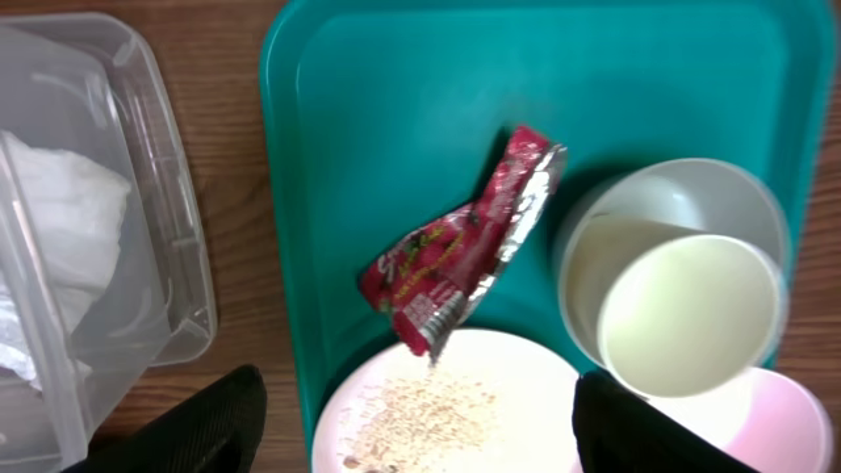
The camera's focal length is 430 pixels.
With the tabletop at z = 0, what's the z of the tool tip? around 16.4 centimeters
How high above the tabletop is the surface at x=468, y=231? around 1.6 centimeters
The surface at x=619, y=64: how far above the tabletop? around 0.0 centimeters
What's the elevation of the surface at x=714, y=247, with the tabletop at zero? around 8.9 centimeters
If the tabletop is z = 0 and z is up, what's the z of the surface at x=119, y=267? around 1.7 centimeters
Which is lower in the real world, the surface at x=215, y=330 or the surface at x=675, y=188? the surface at x=215, y=330
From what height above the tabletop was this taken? around 24.7 centimeters
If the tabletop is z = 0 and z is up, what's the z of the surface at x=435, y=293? around 2.9 centimeters
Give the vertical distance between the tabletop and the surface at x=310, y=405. around 1.5 centimeters
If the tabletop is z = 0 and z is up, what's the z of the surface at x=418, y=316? around 2.9 centimeters
